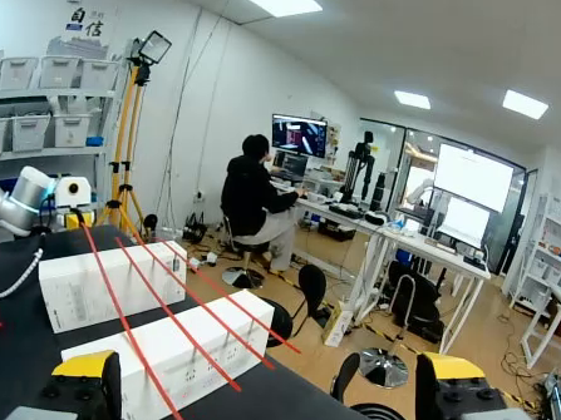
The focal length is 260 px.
Question: Camera-to-spot at (230, 336) range? Give it in meters.
Answer: 0.29 m.

Question: Which is closest to the camera between the spot at (68, 366) and the spot at (102, 173)?
Answer: The spot at (68, 366).

Question: What's the distance from my viewpoint to the spot at (196, 20)? Give it in meters.
Answer: 2.24 m.

Question: Say the depth of the spot at (303, 375). Give it in meters.
Answer: 1.24 m.

Question: How far are the spot at (102, 173) and the spot at (68, 366) from each other? Give it in meters.
Answer: 2.33 m.

